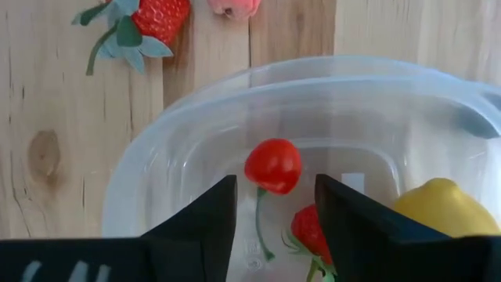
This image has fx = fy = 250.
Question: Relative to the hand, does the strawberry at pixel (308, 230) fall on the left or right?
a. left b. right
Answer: b

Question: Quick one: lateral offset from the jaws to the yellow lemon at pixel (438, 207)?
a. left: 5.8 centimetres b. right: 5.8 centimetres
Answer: b

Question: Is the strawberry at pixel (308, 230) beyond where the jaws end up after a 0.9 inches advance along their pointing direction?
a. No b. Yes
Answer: a

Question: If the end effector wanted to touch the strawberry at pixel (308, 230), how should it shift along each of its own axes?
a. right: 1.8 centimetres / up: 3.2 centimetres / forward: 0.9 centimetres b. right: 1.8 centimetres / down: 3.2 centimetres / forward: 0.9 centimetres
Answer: b

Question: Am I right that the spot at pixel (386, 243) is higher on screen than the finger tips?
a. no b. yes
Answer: a

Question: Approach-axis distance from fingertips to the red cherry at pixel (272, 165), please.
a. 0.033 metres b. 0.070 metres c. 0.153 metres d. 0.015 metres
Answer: d

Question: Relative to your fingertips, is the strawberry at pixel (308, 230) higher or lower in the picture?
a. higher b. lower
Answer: b

